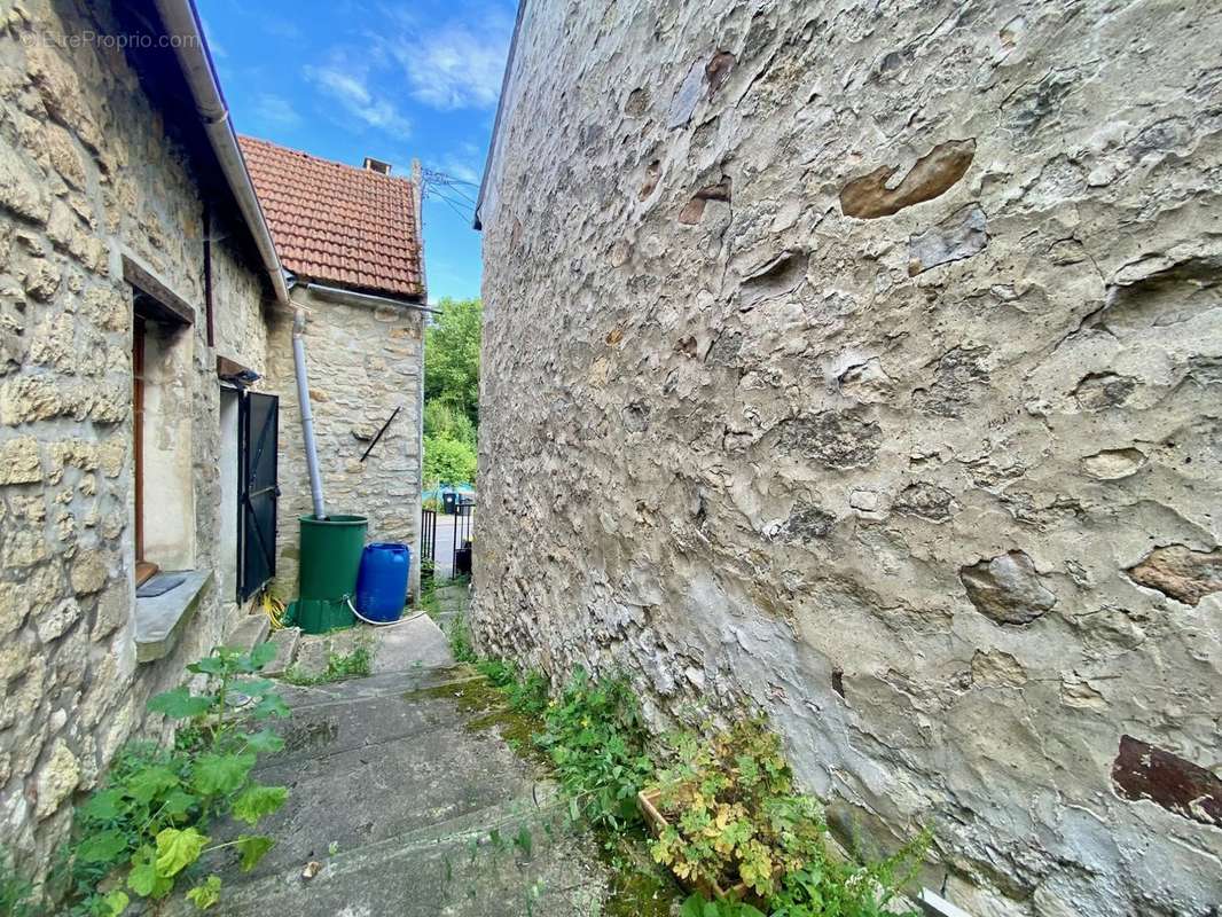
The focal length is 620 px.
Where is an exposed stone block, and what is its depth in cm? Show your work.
Pixel: (911, 183)
Opposite edges: (840, 209), (976, 151)
Span in the image = √((976 - 840)² + (209 - 151)²) = 148 px
Physical span ≈ 34.1 cm
Depth = focal length × physical span / span in the image = 620 × 34.1 / 148 = 142.9 cm
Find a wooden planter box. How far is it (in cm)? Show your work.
Pixel: (689, 884)
Opposite edges: (636, 793), (727, 900)
Span in the image = √((727 - 636)² + (900 - 793)²) = 140 px
Physical span ≈ 37.9 cm
Depth = focal length × physical span / span in the image = 620 × 37.9 / 140 = 167.8 cm
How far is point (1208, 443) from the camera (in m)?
1.164
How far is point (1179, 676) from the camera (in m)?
1.171
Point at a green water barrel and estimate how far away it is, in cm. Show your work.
Pixel: (328, 571)
Opposite edges: (316, 633), (337, 516)
Span in the image = √((337 - 316)² + (633 - 516)²) = 119 px
Physical span ≈ 94.4 cm
Depth = focal length × physical span / span in the image = 620 × 94.4 / 119 = 491.8 cm
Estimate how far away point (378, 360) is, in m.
5.488
